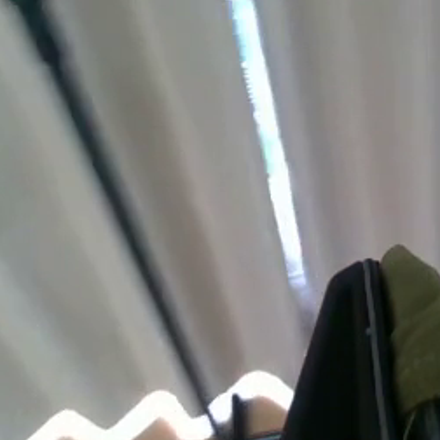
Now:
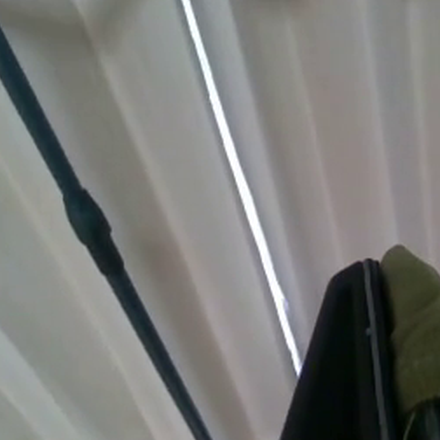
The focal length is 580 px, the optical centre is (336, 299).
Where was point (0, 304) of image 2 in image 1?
out of view
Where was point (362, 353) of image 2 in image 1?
on the gripper
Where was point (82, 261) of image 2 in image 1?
[41, 92]
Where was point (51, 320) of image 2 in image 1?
[8, 177]
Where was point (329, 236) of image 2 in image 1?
[348, 113]
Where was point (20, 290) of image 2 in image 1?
out of view
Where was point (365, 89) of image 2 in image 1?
out of view
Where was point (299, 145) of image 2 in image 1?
out of view
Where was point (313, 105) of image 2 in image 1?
out of view
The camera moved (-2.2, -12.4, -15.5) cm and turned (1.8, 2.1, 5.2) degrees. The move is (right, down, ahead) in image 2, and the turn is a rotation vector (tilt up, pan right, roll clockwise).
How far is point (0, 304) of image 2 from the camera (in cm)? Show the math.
Match in image 1: out of view, so can't triangulate
Depth by eye ≈ 80.0 cm
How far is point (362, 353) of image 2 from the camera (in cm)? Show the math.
Match in image 1: it moves with the camera, so can't triangulate
Depth by eye ≈ 10.2 cm
